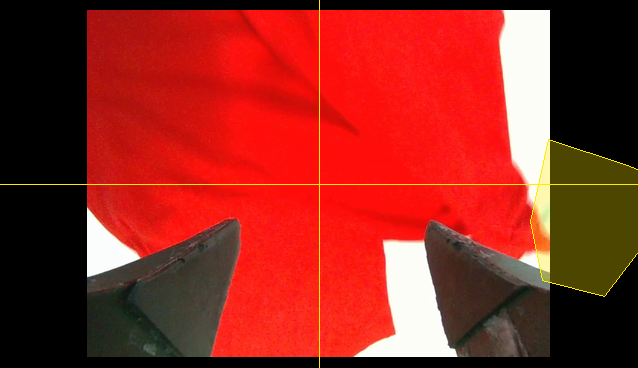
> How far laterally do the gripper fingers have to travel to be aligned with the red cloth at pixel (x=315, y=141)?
The left/right displacement of the red cloth at pixel (x=315, y=141) relative to the tool tip is 1.2 centimeters left.
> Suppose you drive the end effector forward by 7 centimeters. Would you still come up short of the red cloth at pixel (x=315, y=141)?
Yes
